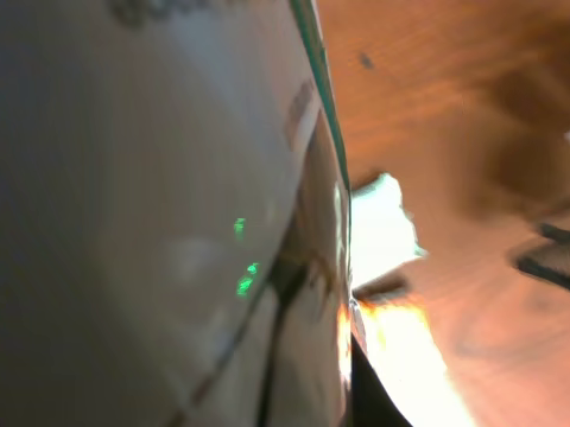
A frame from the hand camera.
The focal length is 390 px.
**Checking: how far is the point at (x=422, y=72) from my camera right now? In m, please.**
0.384 metres

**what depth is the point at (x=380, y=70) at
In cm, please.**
38.5 centimetres

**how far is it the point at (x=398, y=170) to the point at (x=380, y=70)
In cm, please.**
10.3 centimetres

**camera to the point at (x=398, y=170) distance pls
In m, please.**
0.382 metres

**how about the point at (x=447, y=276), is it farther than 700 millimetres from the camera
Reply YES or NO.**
NO

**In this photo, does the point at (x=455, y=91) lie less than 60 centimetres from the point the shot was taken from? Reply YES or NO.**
YES

